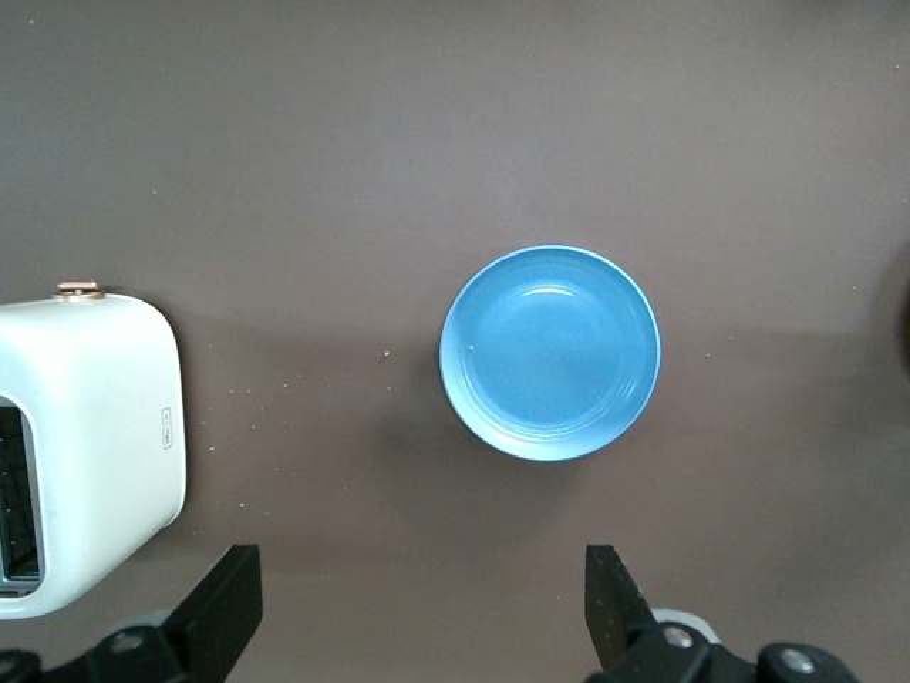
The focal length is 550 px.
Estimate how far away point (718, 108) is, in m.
0.48
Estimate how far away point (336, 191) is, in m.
0.50
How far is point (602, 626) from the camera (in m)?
0.13
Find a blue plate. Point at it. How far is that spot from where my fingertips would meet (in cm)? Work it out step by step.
Where the fingertips would meet: pixel (424, 555), depth ≈ 16.4 cm
Blue plate: pixel (550, 342), depth ≈ 51.3 cm
Forward = object depth − fingertip depth = 51.3 − 16.4 = 34.9 cm
Right of the fingertips ≈ 9.5 cm
Down from the fingertips ≈ -6.7 cm
Distance = √(forward² + right² + down²) = √(34.9² + 9.5² + (-6.7)²) = 36.8 cm
